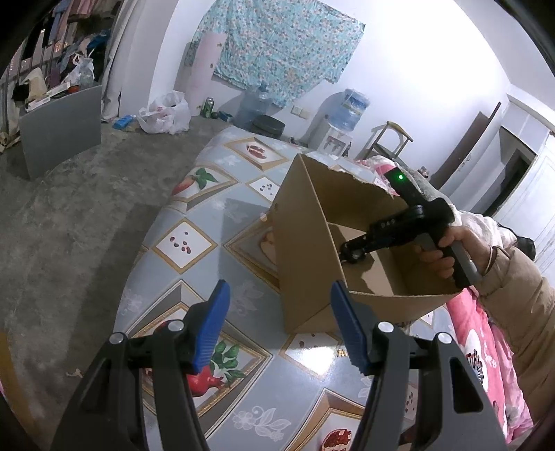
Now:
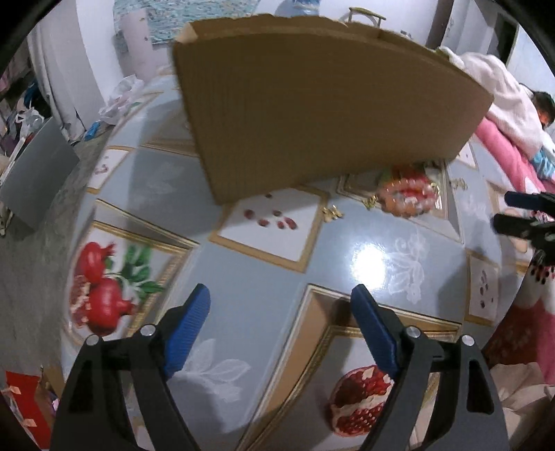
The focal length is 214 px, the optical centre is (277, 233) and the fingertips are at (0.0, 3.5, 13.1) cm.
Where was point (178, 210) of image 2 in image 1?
[259, 327]
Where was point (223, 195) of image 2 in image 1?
[290, 329]
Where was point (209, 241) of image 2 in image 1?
[278, 355]
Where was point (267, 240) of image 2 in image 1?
[308, 361]
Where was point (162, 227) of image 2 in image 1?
[247, 335]
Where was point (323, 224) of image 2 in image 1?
[336, 357]
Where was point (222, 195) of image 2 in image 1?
[289, 329]
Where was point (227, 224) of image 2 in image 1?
[289, 347]
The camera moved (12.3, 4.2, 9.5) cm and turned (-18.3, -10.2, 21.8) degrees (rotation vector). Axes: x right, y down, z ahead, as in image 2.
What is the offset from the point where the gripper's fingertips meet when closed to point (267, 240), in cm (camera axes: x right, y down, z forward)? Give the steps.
In image 1: (308, 361)
Lens distortion: too large to triangulate
Depth by eye ≈ 14.0 cm
Right of the camera = (x − centre x) × depth ÷ focal length = (267 − 277) × 14.0 ÷ 214 = -0.7 cm
Down from the camera = (y − centre y) × depth ÷ focal length = (240 − 233) × 14.0 ÷ 214 = 0.5 cm
Offset = (right, down, depth) − fingertips = (-0.7, 0.5, 14.0) − (0.0, 3.5, 13.1) = (-0.7, -3.0, 0.9) cm
If I closed now, would that point be between the fingertips? no
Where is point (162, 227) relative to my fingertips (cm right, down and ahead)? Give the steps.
In image 1: (247, 335)
Lens distortion: too large to triangulate
Depth by eye ≈ 14.3 cm
Right of the camera ≈ -8.6 cm
Down from the camera ≈ -0.5 cm
Offset = (right, down, depth) − fingertips = (-8.6, -0.5, 14.3) − (0.0, 3.5, 13.1) = (-8.6, -4.0, 1.2) cm
If I closed now, would that point be between the fingertips? no
